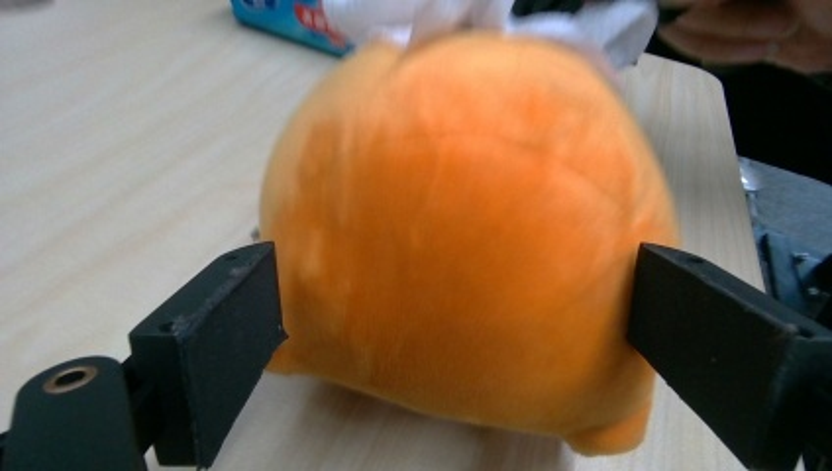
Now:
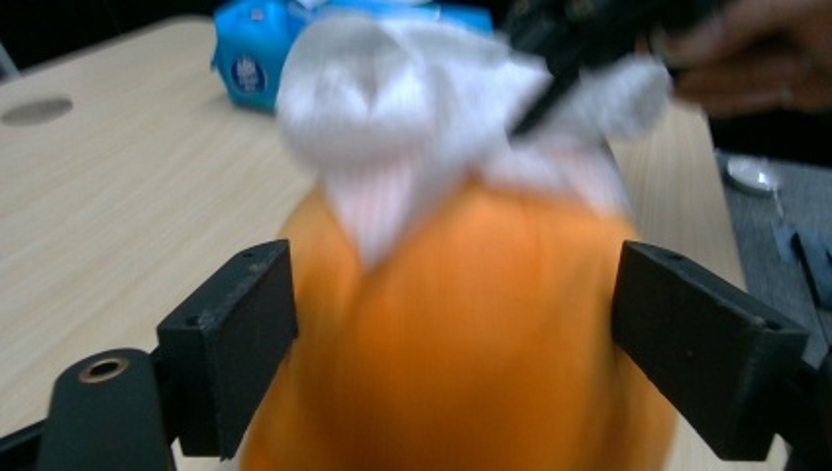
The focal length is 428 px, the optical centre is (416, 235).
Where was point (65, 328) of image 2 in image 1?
[49, 231]
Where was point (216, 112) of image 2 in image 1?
[219, 27]
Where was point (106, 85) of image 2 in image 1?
out of view
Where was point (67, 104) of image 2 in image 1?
[50, 1]
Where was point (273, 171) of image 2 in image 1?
[281, 96]
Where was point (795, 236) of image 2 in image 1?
[765, 237]
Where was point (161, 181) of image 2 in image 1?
[158, 91]
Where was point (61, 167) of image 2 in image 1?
[42, 62]
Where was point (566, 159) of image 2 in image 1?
moved
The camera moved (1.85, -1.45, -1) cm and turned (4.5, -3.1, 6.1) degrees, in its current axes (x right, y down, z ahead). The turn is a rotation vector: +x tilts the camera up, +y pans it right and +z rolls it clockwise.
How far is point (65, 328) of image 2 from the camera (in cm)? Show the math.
Same point in image 1: (49, 231)
Lens distortion: small
With the camera's turn undone = (49, 231) rotated by (-4.5, 3.1, -6.1) degrees = (89, 300)
Disparity in y = 300 - 328 = -28 px
Pixels from centre = 300 - 235 = 65 px
Depth = (focal length * move down - pixels from centre * move ahead) / disparity = (428 * (-1.45) - 65 * (-1)) / (-28) = (-620.6 - (-65)) / (-28) = -555.6 / (-28) = 19.8 cm
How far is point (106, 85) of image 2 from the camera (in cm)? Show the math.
Same point in image 1: out of view, so can't triangulate
Depth: about 38.7 cm
